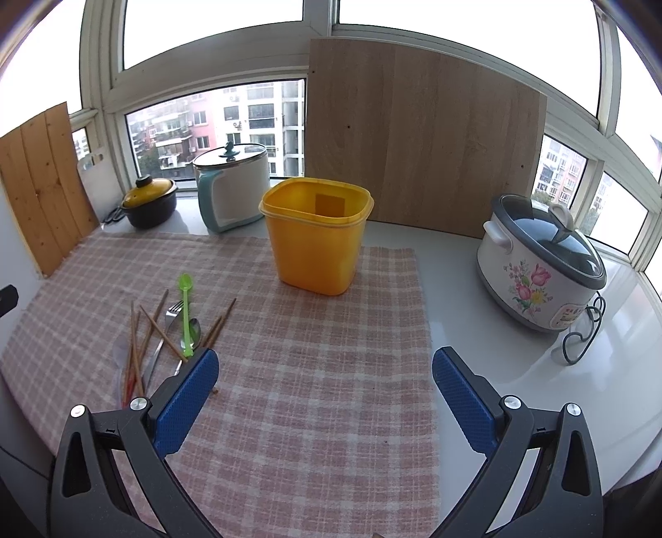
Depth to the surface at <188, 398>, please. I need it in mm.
approx. 78mm
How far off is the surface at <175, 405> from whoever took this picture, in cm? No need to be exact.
approx. 7cm
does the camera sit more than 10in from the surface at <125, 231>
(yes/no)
yes
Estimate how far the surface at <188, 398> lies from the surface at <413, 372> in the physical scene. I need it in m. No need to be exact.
approx. 0.28m
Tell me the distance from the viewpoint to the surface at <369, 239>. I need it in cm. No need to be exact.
approx. 51cm
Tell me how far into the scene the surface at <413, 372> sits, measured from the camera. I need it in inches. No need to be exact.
approx. 11in
